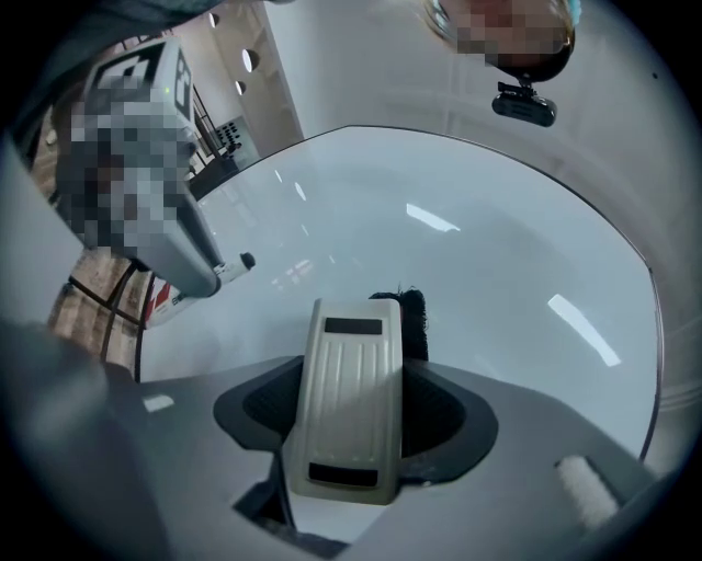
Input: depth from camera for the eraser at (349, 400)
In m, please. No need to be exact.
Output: approximately 0.07 m
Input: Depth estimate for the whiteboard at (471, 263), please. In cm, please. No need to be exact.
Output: approximately 14 cm
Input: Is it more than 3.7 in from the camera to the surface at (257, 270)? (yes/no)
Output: yes
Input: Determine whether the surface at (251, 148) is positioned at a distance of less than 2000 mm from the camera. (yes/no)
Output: no
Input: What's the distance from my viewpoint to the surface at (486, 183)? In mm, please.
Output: approximately 218 mm
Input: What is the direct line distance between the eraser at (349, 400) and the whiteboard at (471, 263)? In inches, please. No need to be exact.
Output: approximately 6 in
